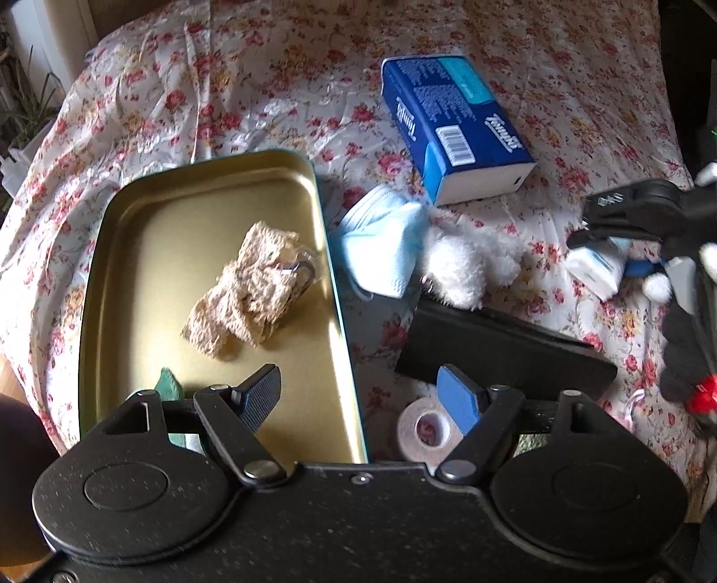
What's the camera depth reading for the surface at (130, 231) (centimeters)? 25.9 cm
Tell me the distance between the camera and the surface at (530, 213). Give it in centimeters. 29.4 cm
Of the two, the surface at (387, 42) and the surface at (196, 368), which one is farther back? the surface at (387, 42)
the surface at (242, 284) further from lens than the surface at (525, 210) no
What distance separates the surface at (141, 407) from the camera (centimeters)? 7.9 cm
The surface at (530, 213) from the surface at (196, 368), distance (centimeters)? 32.6 cm
